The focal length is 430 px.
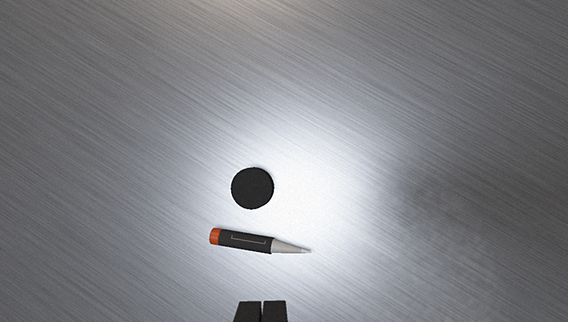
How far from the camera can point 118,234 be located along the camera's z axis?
16.35 inches

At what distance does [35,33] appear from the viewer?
428 millimetres

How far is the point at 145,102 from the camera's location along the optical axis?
0.408m

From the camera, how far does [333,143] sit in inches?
14.88

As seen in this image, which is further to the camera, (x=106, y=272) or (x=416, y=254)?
(x=106, y=272)

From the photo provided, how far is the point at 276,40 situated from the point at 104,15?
171 mm

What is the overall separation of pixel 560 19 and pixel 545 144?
10.0 centimetres

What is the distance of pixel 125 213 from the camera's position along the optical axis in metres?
0.414

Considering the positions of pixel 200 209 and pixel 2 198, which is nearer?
pixel 200 209

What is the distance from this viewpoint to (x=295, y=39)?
1.255 feet

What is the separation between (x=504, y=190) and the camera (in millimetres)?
354

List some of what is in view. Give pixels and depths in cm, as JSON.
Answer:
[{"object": "cap", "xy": [252, 188], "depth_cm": 37.8}, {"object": "marker", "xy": [252, 242], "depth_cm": 37.7}]

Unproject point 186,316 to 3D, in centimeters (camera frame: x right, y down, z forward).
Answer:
(-9.1, 14.5, 40.4)

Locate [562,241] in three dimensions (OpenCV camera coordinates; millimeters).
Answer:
(223, 65, 347)

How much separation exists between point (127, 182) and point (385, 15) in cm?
27.9

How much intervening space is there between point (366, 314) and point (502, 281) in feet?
0.376

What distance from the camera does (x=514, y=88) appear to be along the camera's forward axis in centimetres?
35.2
